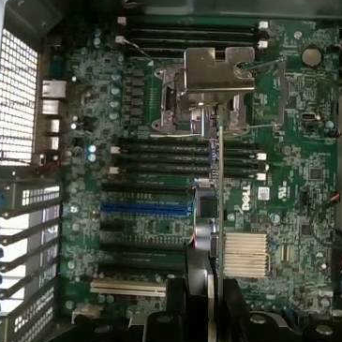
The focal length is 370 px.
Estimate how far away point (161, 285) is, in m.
0.37
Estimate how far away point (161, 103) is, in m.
0.39
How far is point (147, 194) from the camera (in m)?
0.39
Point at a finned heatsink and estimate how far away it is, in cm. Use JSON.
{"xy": [242, 256], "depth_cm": 37.7}
